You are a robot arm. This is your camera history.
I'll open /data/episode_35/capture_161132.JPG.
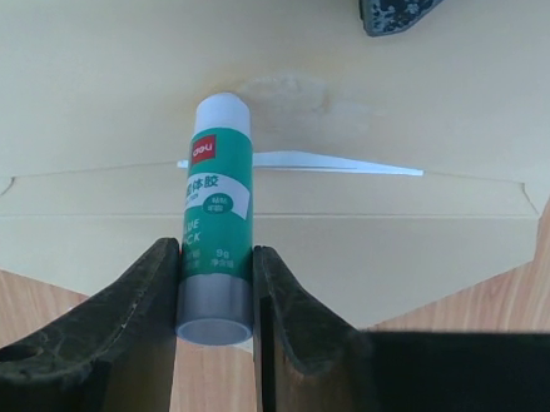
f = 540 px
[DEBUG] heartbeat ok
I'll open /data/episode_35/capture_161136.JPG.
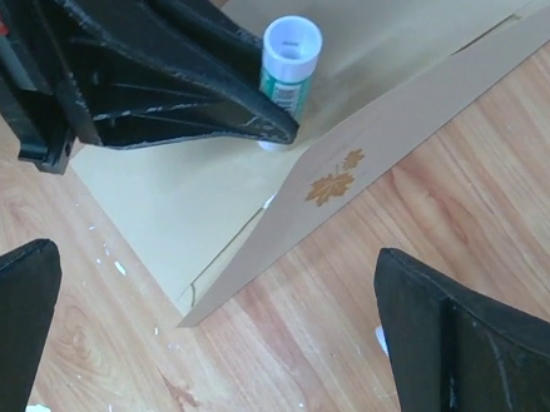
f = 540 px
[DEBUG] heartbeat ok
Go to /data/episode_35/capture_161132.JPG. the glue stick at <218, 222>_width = 1.8 centimetres
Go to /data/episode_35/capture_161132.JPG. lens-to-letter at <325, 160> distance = 19.4 centimetres
